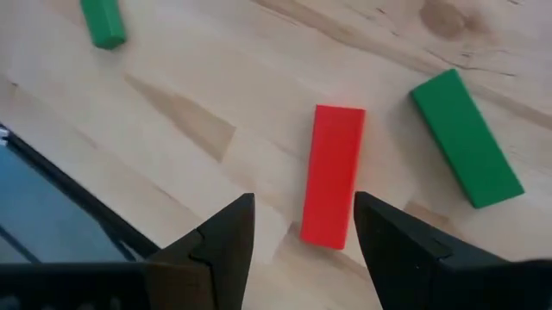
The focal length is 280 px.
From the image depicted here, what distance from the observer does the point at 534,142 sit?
0.151m

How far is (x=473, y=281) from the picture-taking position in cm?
4.9

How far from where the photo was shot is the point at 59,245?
0.301 meters

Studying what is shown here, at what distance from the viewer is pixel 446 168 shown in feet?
0.544

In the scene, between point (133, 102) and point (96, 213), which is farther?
point (96, 213)

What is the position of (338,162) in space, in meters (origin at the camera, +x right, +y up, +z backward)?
(0.035, -0.004, -0.175)

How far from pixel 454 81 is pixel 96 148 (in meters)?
0.294

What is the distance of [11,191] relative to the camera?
0.321 metres

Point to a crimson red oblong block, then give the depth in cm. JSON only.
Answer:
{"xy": [332, 176], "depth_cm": 17.7}

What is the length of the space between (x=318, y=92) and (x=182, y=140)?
4.63 inches

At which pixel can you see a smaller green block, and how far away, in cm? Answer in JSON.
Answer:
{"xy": [103, 21], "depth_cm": 22.5}

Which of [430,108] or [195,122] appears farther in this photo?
[195,122]

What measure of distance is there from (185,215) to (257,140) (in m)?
0.095

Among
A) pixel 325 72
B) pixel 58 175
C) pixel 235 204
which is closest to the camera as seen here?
pixel 235 204

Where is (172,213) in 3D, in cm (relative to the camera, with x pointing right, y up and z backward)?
(-9.5, -5.1, -24.1)

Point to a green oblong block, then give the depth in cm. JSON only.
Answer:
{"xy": [467, 137], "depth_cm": 15.0}

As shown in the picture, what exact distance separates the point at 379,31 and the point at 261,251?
0.570 ft

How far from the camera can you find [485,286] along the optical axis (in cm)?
4.6

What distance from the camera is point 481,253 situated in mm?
61

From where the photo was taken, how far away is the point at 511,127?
15.3 cm
